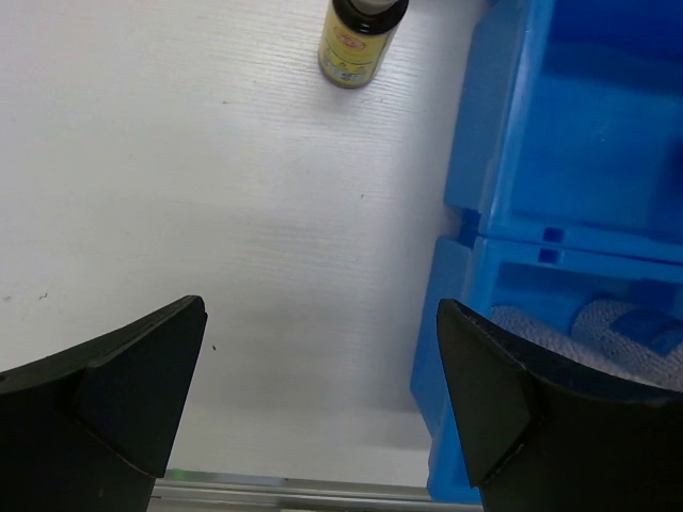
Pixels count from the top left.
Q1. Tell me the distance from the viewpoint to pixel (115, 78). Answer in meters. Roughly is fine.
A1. About 0.29 meters from the camera.

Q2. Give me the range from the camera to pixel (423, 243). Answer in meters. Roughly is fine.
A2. 0.32 meters from the camera.

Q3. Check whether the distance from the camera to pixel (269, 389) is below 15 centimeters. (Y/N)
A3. N

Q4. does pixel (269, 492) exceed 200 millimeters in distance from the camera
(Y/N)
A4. Y

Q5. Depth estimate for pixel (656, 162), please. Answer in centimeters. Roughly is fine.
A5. 32 centimeters from the camera.

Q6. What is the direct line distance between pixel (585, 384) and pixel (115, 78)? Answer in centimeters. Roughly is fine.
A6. Around 32 centimeters.

